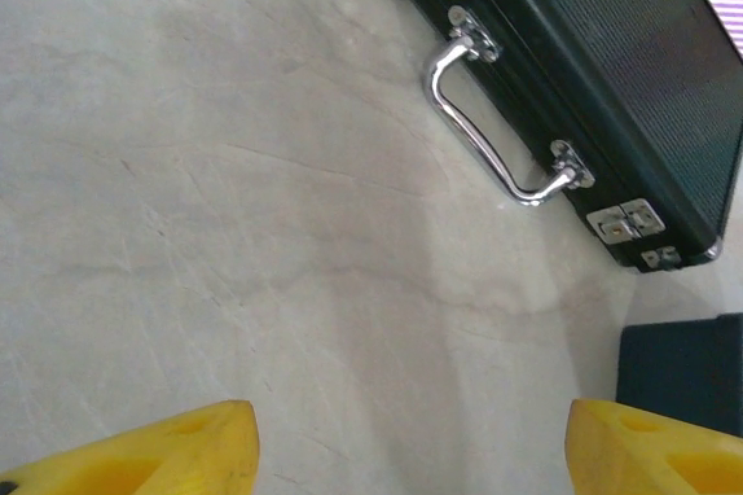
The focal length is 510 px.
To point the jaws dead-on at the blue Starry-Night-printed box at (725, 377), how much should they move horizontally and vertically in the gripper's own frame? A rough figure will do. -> 170 millimeters to the right and 114 millimeters down
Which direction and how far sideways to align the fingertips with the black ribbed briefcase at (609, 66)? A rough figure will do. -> 110 millimeters to the right
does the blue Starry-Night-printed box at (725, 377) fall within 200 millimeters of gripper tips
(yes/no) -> no
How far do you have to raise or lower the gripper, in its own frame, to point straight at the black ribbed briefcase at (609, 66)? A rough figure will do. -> 34 millimeters up
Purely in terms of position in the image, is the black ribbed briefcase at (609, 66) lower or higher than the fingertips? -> higher
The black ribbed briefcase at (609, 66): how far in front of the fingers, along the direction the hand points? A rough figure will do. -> 221 millimeters
